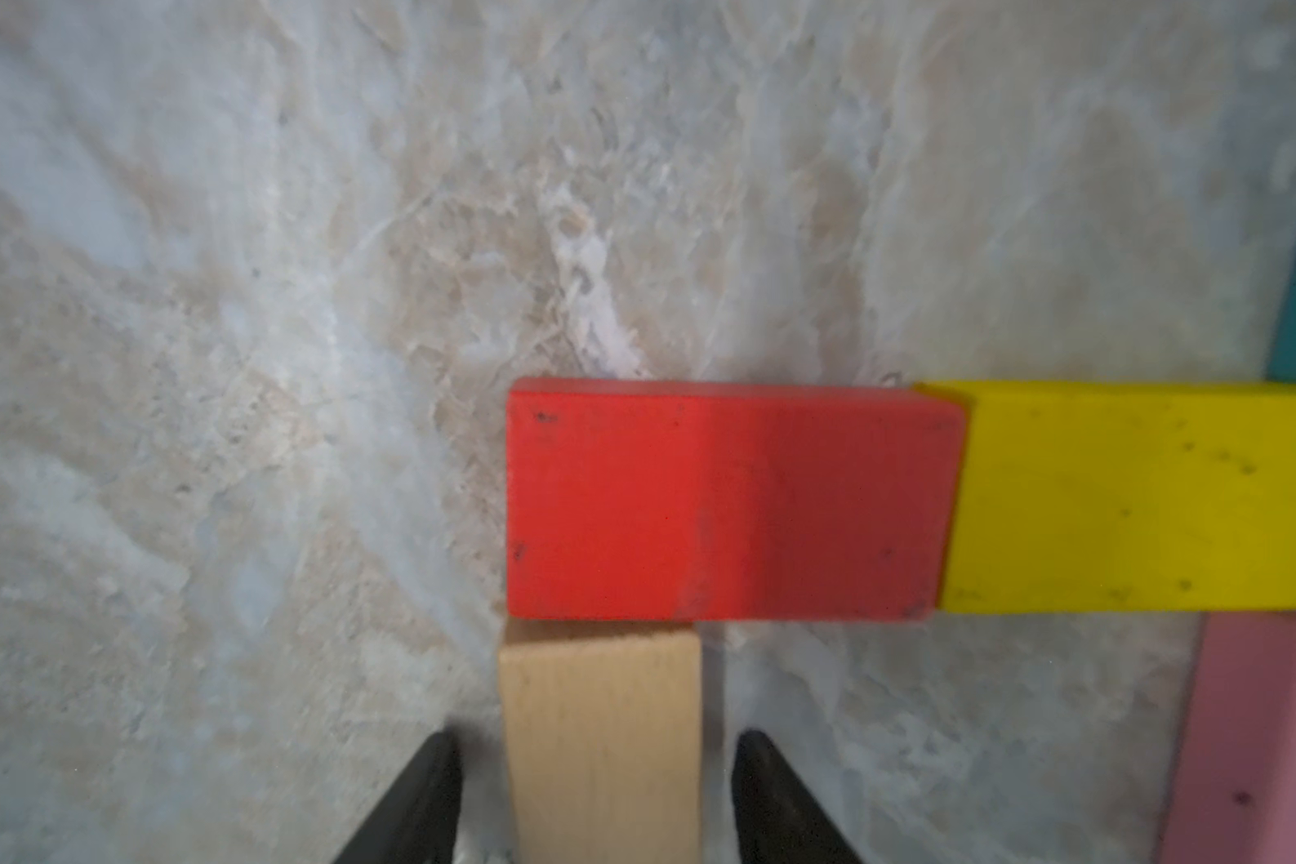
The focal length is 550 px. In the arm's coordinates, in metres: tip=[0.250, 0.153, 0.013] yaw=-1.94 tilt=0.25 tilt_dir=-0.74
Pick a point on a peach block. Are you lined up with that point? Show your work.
Peach block: at (599, 723)
Spot straight below the gripper: (606, 762)
Gap right in the image ≈ -0.002 m
Gap up in the image ≈ 0.017 m
Image right, in the arm's axes = (cos(yaw), sin(yaw)) = (cos(-1.94), sin(-1.94)) = (-0.361, -0.933)
Image up, in the arm's axes = (-sin(yaw), cos(yaw)) = (0.933, -0.361)
Move = gap right × image right + gap up × image up = -0.002 × (-0.361, -0.933) + 0.017 × (0.933, -0.361) = (0.017, -0.004) m
New position = tip + move = (0.250, 0.153) + (0.017, -0.004) = (0.267, 0.149) m
Length of the move = √(0.017² + (-0.004)²) = 0.017 m
Lined up (within 0.02 m)? 0.017 < 0.02, so yes
